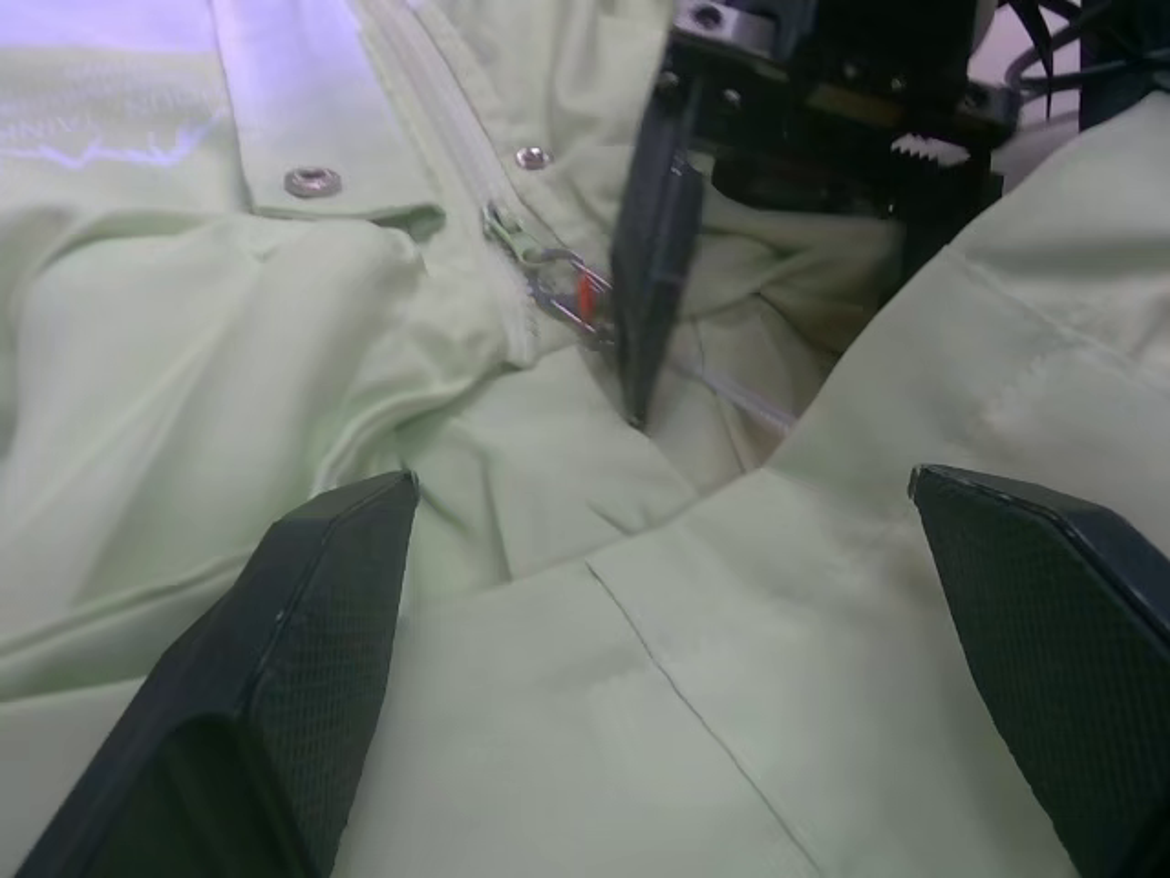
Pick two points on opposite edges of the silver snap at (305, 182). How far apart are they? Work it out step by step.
Physical span: about 1.3 cm
Endpoints: (284, 182), (340, 182)
Span in pixels = 340 - 284 = 56 px
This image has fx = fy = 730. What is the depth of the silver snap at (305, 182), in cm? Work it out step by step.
Depth = focal length * physical span / span in pixels = 730 * 1.3 / 56 = 16.9 cm
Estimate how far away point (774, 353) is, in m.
0.16
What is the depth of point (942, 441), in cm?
11.6
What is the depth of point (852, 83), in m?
0.14
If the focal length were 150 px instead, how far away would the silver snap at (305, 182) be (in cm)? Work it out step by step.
Depth = focal length * physical span / span in pixels = 150 * 1.3 / 56 = 3.5 cm
